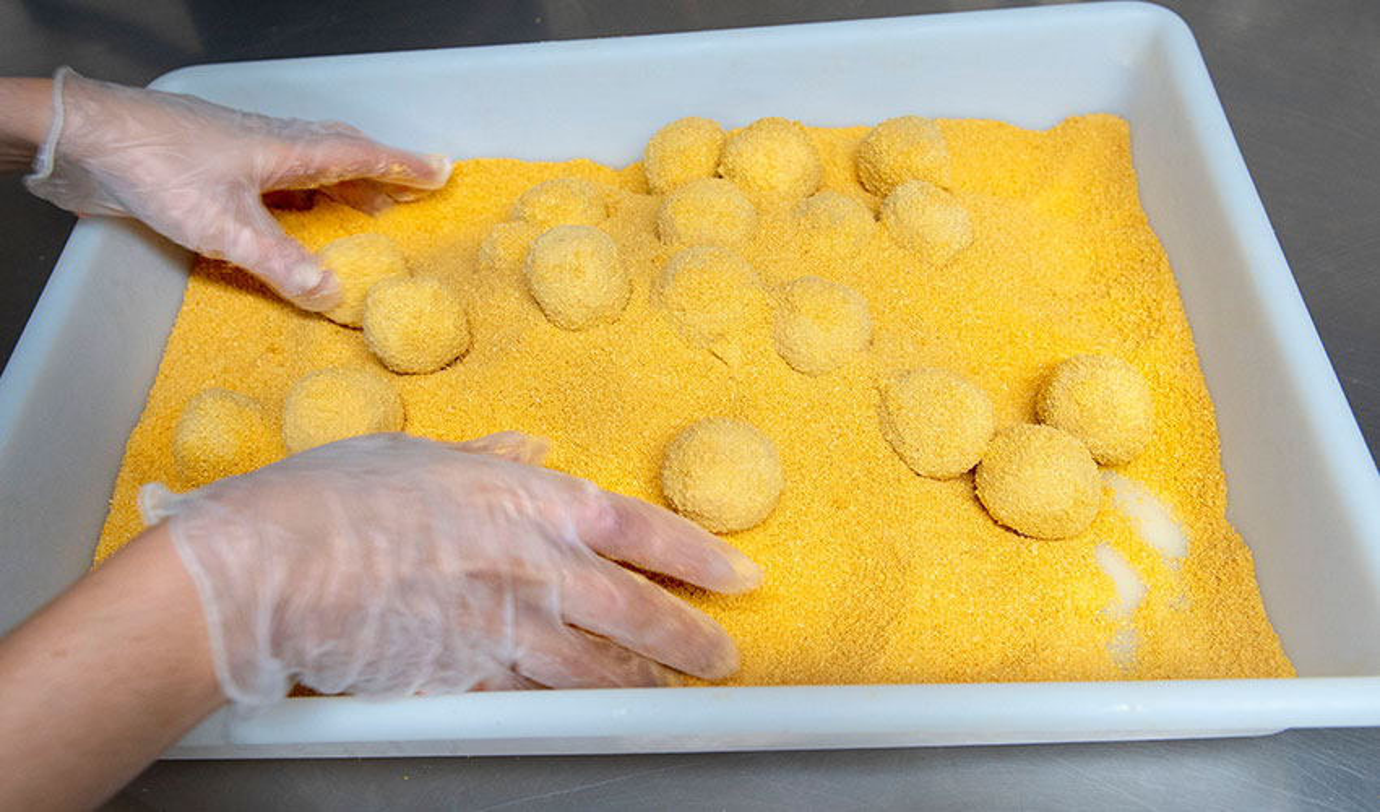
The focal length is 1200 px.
**how wide the breadcrumb-dusted ball at pixel (1039,481) is?
A: 75 mm
B: 25 mm
C: 43 mm
D: 128 mm**
C

**From where this photo was taken, how far away is the breadcrumb-dusted ball at pixel (1039,481)?
A: 408 mm
B: 238 mm**
A

